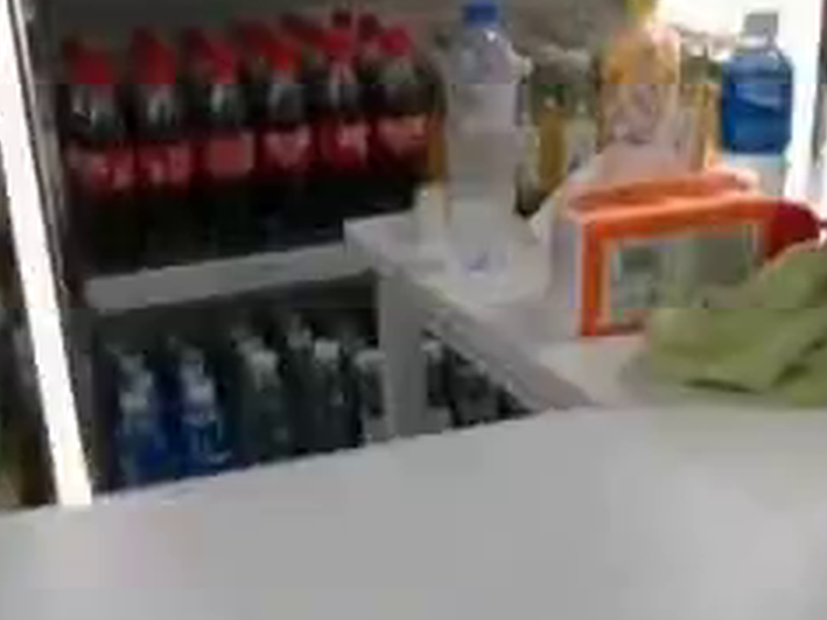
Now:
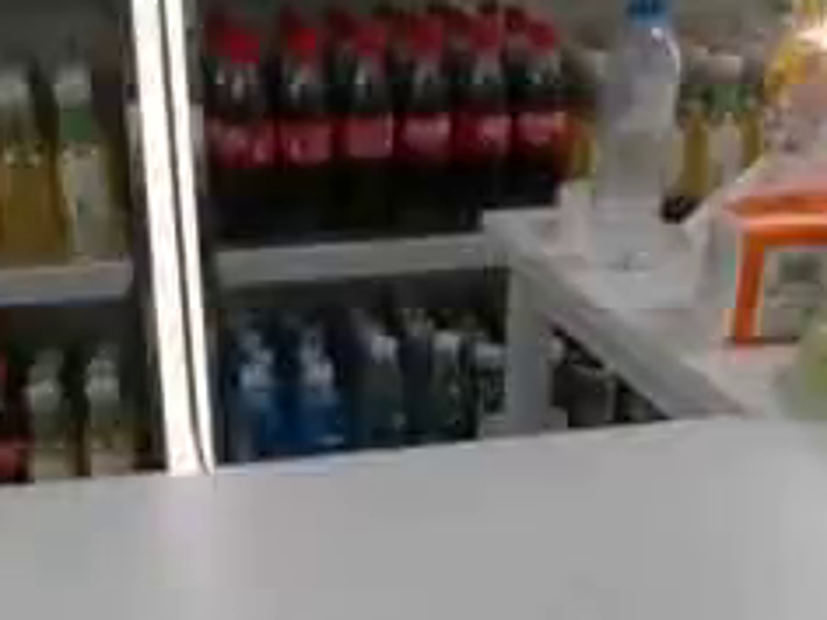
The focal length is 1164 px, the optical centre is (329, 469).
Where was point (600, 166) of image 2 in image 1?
[452, 169]
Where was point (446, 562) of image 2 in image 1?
[300, 578]
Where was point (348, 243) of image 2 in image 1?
[217, 261]
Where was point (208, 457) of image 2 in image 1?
[96, 486]
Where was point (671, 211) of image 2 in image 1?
[524, 208]
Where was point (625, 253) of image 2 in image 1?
[480, 253]
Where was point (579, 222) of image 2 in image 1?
[437, 225]
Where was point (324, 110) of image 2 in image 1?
[182, 130]
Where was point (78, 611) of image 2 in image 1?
out of view
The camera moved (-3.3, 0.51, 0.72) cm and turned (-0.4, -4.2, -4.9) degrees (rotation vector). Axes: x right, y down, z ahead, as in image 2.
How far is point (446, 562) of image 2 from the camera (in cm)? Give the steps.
Same point in image 1: (300, 578)
Lens distortion: small
Without the rotation = (300, 578) rotated by (0.4, 4.2, 4.9) degrees = (376, 571)
Shift in x = 376 − 446 = -70 px
Pixels from centre = 376 − 329 = 47 px
Depth = (focal length × move right − pixels from centre × move ahead) / shift = (1164 × (-3.3) − 47 × 0.72) / (-70) = (-3841.2 − 33.84) / (-70) = -3875.04 / (-70) = 55.4 cm
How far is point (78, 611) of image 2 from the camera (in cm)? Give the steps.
Same point in image 1: out of view, so can't triangulate
Depth by eye ≈ 51.1 cm
